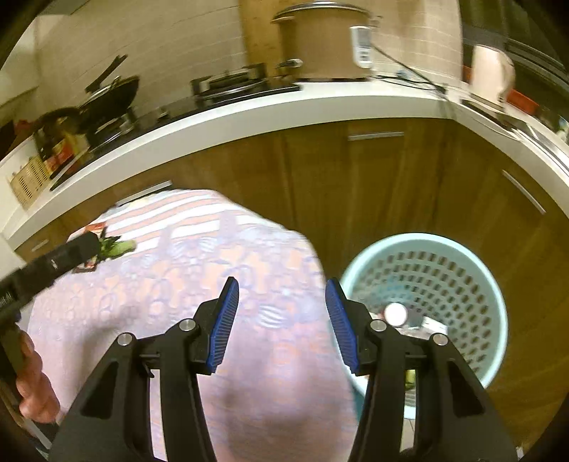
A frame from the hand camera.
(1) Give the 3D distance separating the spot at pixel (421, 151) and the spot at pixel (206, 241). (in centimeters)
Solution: 53.2 cm.
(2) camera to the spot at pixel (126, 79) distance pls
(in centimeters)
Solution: 37.6 cm.
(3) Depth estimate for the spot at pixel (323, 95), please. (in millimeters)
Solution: 334 mm.
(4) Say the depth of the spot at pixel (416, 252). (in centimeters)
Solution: 31.1 cm.
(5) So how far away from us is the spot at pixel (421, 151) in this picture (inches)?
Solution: 17.8 in.
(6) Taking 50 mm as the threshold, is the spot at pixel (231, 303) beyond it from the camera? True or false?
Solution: True.
